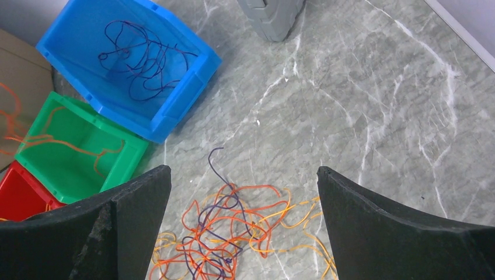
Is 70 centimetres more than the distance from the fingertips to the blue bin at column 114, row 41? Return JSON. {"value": true}
